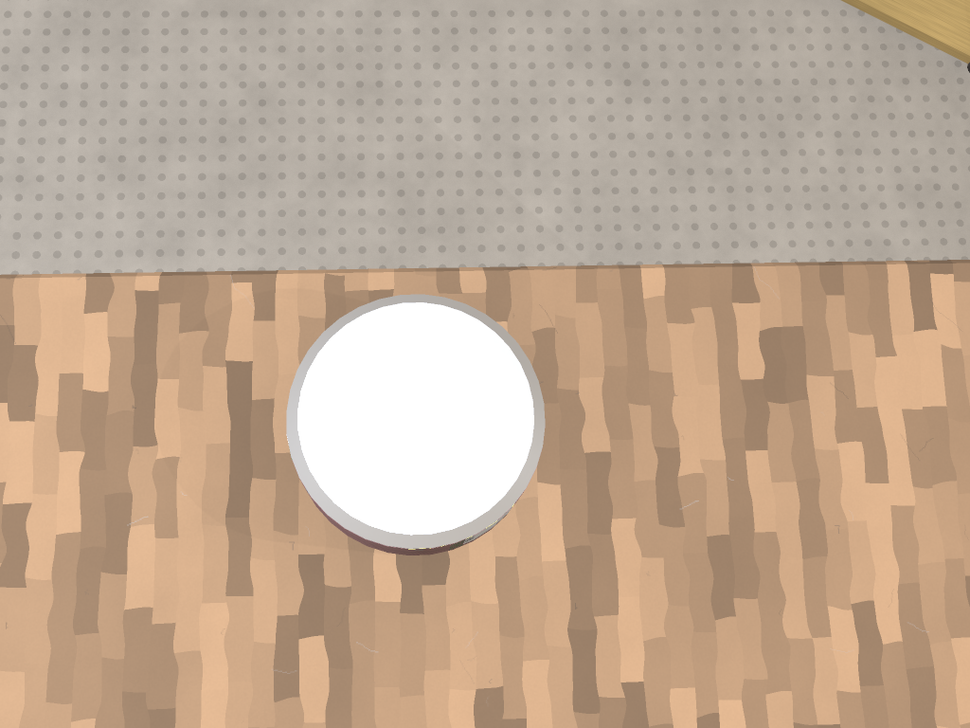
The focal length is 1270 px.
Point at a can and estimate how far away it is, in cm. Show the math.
Position in the image: (415, 424)
Endpoints: (346, 313), (485, 532)
Apparent size = √((485 - 346)² + (532 - 313)²) = 259 px
True size ≈ 8.5 cm
Distance from the camera = focal length · true size / apparent size = 1270 · 8.5 / 259 = 41.7 cm
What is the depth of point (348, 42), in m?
1.375
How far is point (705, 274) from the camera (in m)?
0.469
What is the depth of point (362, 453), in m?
0.411
